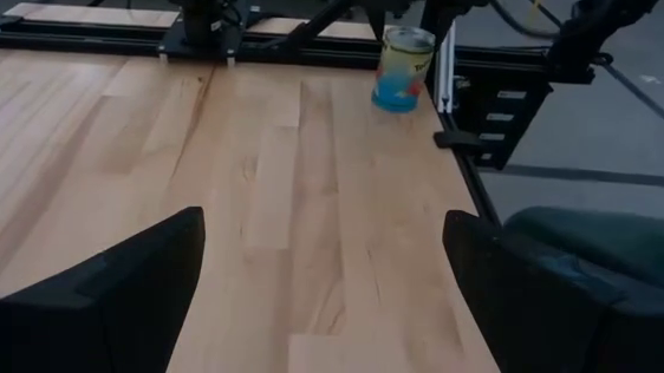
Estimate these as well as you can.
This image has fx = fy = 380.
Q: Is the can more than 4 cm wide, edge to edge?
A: Yes
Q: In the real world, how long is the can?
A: 11.3 cm
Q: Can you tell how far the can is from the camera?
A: 48.8 cm
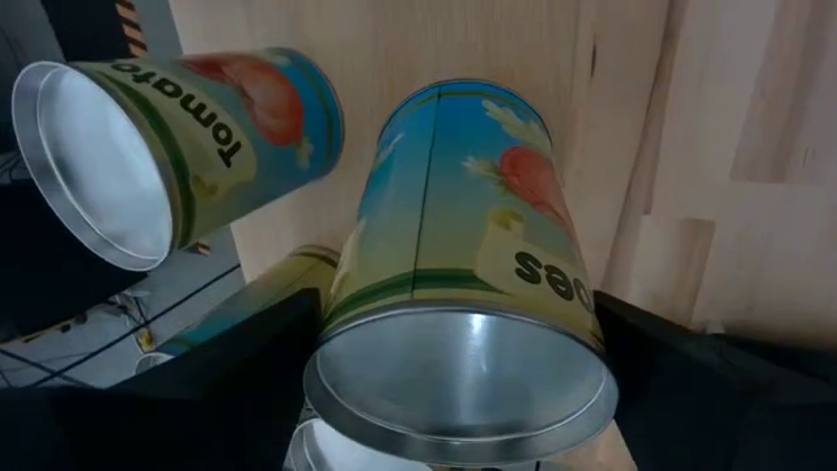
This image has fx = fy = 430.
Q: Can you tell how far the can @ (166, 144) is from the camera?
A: 11.8 cm
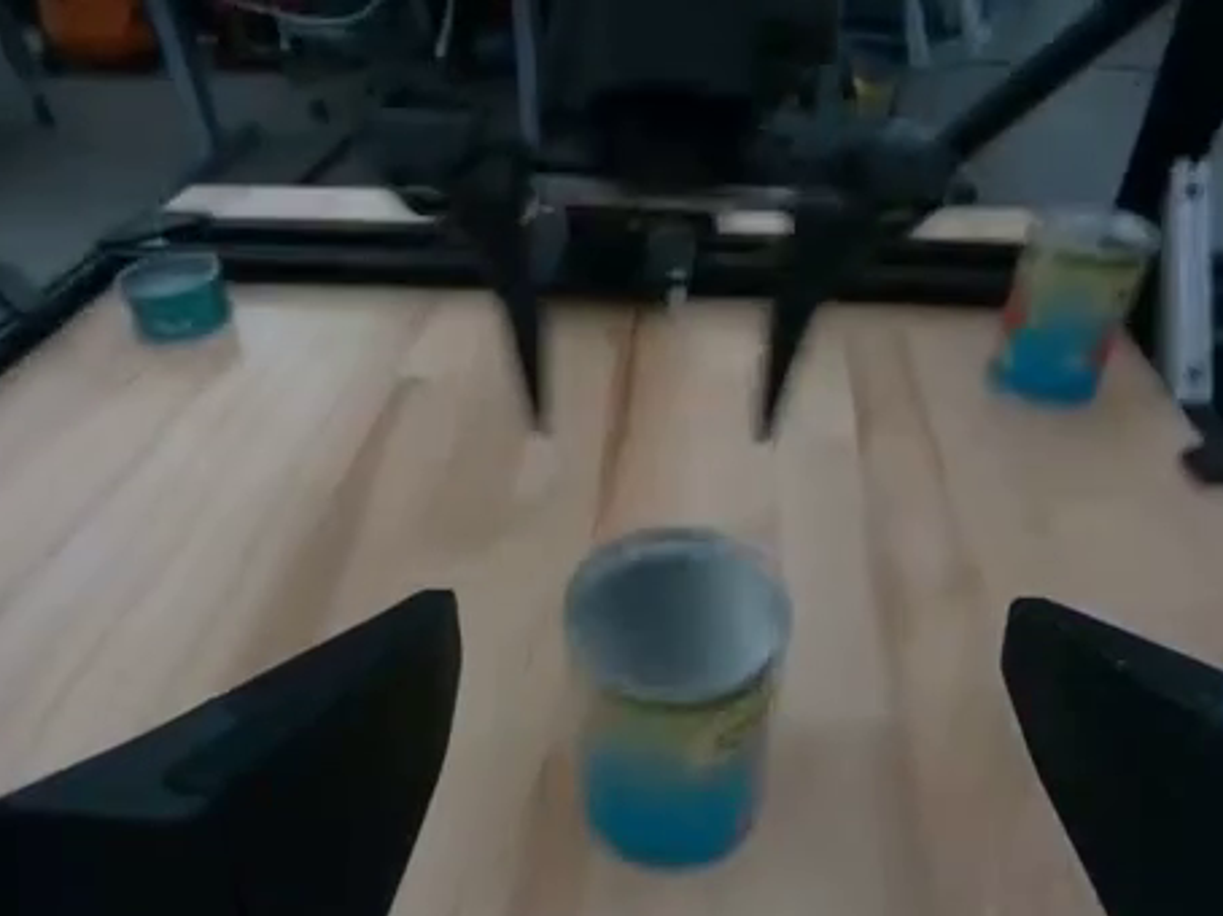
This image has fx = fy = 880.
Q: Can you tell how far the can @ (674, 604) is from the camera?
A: 26.7 cm
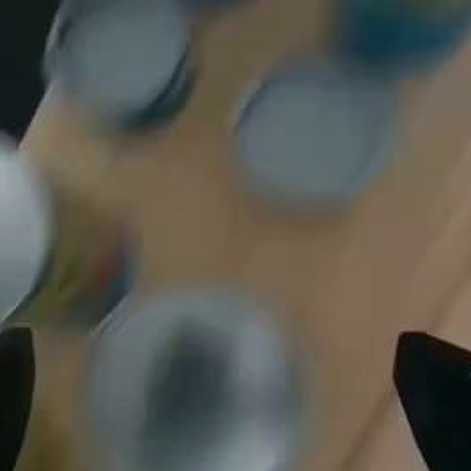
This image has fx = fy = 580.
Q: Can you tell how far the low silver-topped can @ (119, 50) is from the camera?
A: 25.4 cm
